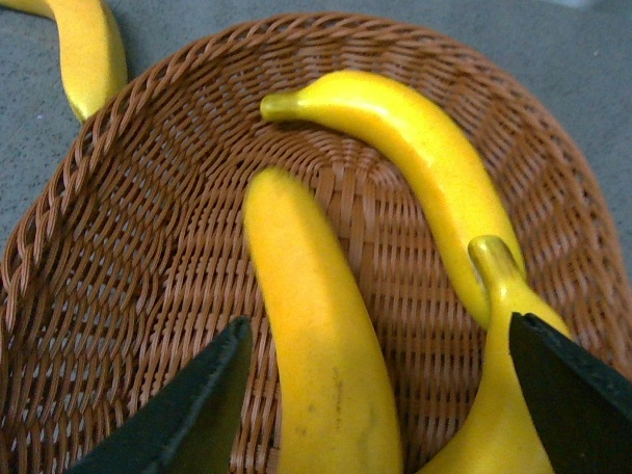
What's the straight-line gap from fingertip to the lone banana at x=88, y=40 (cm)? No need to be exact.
27 cm
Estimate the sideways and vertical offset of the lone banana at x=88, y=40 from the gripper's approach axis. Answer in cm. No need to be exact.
left 17 cm and up 4 cm
